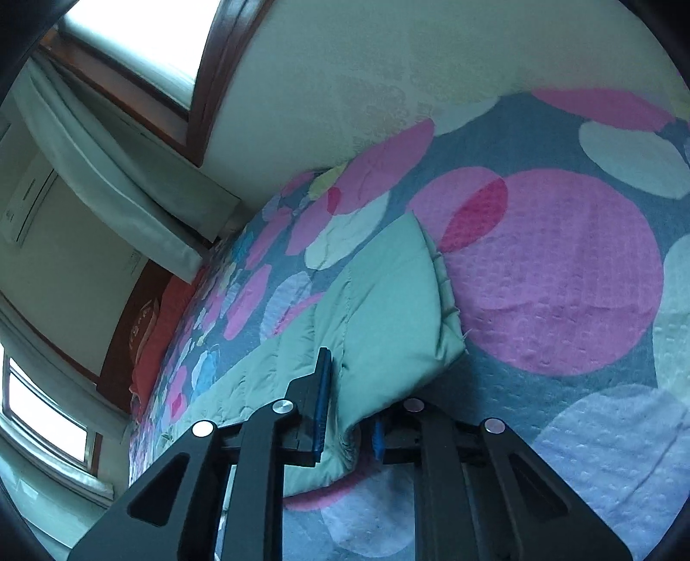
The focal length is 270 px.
**whether the spot at pixel column 255, row 325 is farther from the viewer than the spot at pixel column 530, row 294
(yes/no)**
Yes

**whether the spot at pixel column 264, row 77 is farther from the viewer than the spot at pixel column 133, row 311
(yes/no)**
No

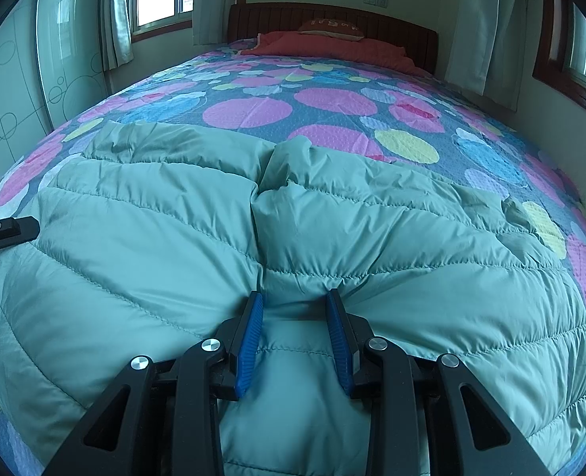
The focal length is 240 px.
**whether the spot at pixel column 293, row 307 is farther from the viewer than the spot at pixel column 258, row 108
(yes/no)**
No

**whether the spot at pixel column 282, row 46 is farther from the viewer than the spot at pixel column 369, row 127
(yes/no)**
Yes

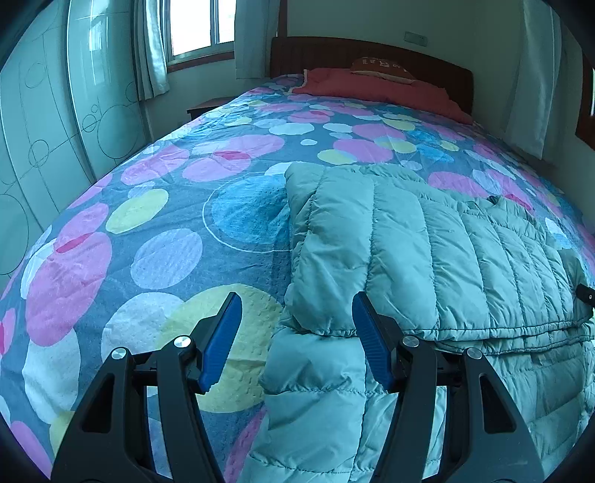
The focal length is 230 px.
**whether the spot at pixel column 421, row 267 is farther from the viewer than the spot at pixel column 358, row 306
(yes/no)**
Yes

**whether the spot at pixel column 305, row 132 is farther from the viewer than the spot at pixel column 208, row 254
(yes/no)**
Yes

